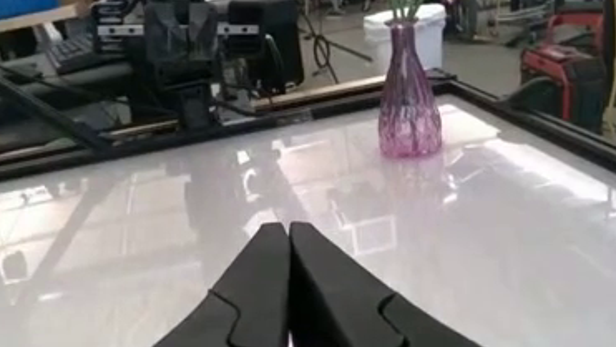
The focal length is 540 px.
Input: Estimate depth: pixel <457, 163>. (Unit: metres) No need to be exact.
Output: about 0.58 m
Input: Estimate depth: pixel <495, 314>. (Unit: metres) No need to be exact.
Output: about 0.36 m
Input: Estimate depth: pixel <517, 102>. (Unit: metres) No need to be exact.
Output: about 0.67 m
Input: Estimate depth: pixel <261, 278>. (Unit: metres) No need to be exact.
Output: about 0.08 m
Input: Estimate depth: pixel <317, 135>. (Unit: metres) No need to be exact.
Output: about 0.71 m
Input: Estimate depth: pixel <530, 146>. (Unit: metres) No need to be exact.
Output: about 0.60 m
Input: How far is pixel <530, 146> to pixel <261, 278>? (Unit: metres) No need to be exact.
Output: about 0.57 m
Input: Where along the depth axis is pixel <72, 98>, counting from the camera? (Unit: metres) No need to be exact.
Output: about 1.01 m
